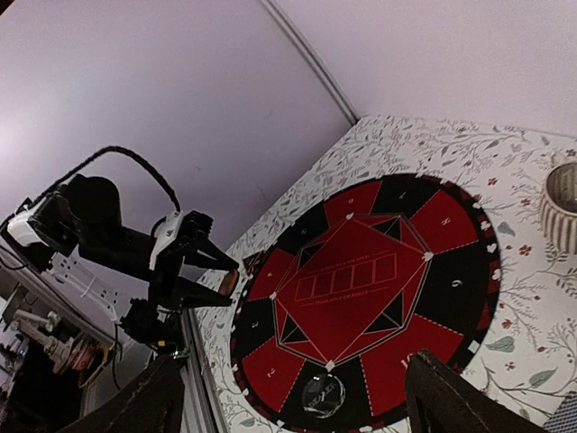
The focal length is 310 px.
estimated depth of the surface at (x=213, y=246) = 0.383 metres
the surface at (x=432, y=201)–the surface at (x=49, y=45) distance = 0.940 metres
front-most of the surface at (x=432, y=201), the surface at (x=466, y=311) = the surface at (x=466, y=311)
